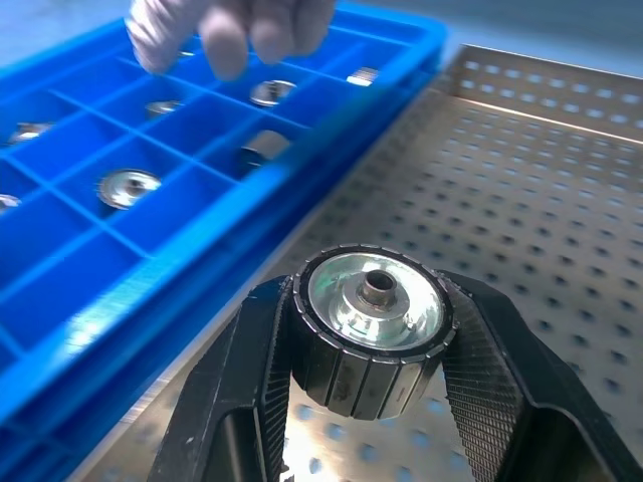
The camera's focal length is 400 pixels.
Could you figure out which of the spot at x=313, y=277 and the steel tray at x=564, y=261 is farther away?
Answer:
the steel tray at x=564, y=261
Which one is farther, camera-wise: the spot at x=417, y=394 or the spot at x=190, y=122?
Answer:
the spot at x=190, y=122
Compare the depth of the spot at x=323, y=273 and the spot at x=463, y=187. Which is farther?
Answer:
the spot at x=463, y=187
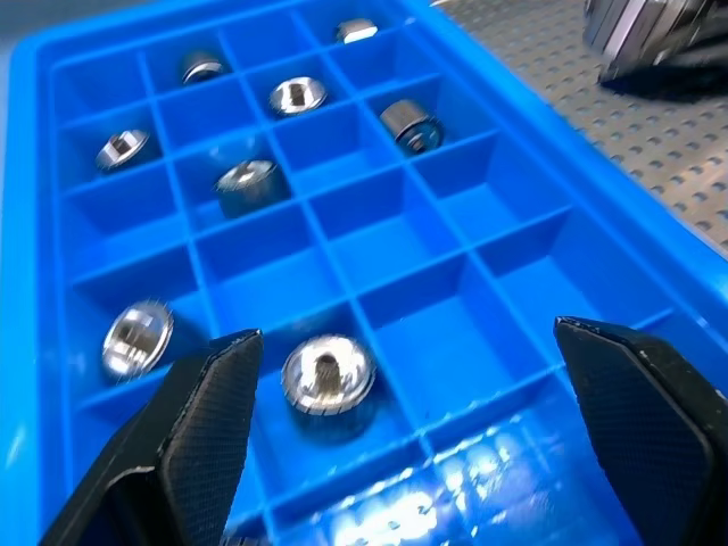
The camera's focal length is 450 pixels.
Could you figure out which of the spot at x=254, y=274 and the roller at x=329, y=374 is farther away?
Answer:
the spot at x=254, y=274
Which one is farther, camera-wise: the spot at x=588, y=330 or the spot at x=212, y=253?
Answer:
the spot at x=212, y=253
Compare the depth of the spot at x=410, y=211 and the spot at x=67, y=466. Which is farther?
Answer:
the spot at x=410, y=211
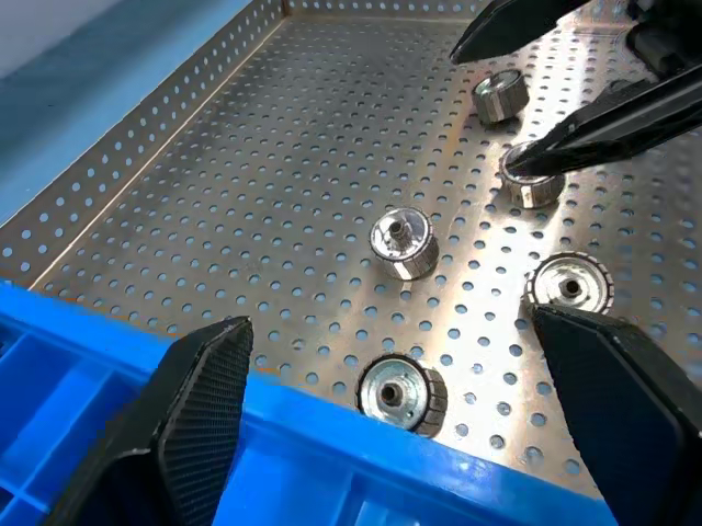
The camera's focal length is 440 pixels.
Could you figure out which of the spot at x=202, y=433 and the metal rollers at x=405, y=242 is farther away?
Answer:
the metal rollers at x=405, y=242
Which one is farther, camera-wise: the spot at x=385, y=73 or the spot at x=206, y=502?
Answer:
the spot at x=385, y=73
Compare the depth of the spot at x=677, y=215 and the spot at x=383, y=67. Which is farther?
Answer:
the spot at x=383, y=67
